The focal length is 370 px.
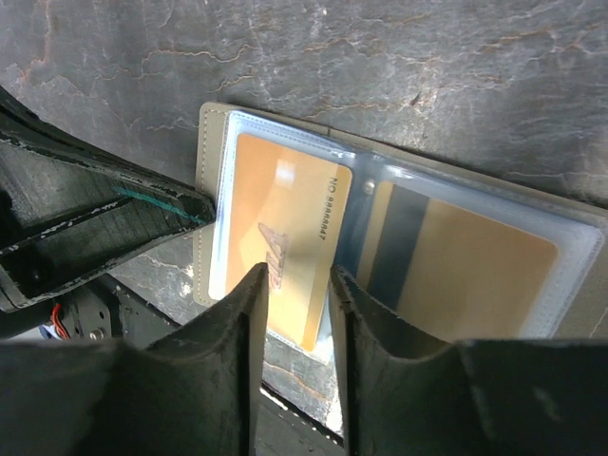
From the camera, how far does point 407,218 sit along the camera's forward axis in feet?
0.422

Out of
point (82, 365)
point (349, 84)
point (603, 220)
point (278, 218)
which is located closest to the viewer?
point (82, 365)

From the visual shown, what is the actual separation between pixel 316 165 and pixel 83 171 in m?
0.092

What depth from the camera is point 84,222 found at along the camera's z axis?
0.501 feet

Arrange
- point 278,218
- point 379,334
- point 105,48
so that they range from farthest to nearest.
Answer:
point 105,48 → point 278,218 → point 379,334

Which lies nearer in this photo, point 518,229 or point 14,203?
point 518,229

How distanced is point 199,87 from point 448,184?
11.8 cm

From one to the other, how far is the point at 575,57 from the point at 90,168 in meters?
0.161

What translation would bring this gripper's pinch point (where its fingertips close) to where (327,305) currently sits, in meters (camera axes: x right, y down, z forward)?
(0.012, 0.014, 0.005)

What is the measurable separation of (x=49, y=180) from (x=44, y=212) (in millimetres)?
14

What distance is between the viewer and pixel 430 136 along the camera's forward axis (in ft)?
0.396

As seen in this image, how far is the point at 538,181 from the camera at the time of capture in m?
0.108

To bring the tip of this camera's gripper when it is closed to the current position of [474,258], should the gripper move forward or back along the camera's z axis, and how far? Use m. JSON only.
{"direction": "back", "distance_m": 0.030}

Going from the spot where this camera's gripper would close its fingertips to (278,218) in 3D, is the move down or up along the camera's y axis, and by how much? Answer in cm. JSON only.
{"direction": "up", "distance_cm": 2.2}

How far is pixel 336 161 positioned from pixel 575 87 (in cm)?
7.2

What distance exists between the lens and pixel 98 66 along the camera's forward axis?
0.208 m

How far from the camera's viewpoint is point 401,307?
0.452 ft

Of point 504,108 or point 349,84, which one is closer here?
point 504,108

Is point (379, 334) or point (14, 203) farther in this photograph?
point (14, 203)

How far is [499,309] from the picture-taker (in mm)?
119

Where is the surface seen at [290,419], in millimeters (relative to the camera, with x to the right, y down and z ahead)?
(-7, 104, 202)

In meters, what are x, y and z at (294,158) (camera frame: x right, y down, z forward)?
(-0.003, -0.027, 0.143)

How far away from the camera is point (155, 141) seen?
0.651 ft

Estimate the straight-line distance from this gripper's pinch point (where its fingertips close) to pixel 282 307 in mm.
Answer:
25

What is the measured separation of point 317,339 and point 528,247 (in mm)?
92

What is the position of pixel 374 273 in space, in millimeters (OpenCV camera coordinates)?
(27, 17, 141)

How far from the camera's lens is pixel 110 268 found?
160 mm
